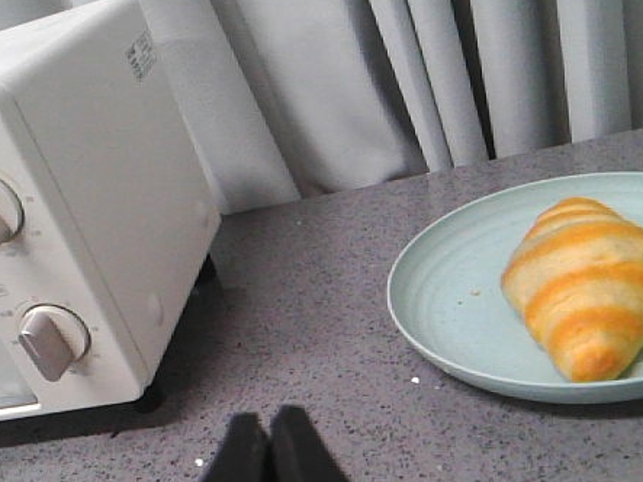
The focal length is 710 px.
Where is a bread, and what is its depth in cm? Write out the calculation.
Pixel: (591, 280)
Edge pixels: (543, 346), (634, 224)
Apparent size = sqrt((634 - 543)^2 + (346 - 224)^2) = 152 px
Physical size ≈ 7.5 cm
Distance = focal length * physical size / apparent size = 710 * 7.5 / 152 = 35.0 cm
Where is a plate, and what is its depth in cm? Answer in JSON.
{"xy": [449, 305], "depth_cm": 41.8}
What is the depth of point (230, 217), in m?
0.636
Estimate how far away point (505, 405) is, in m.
0.341
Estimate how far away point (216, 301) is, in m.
0.514
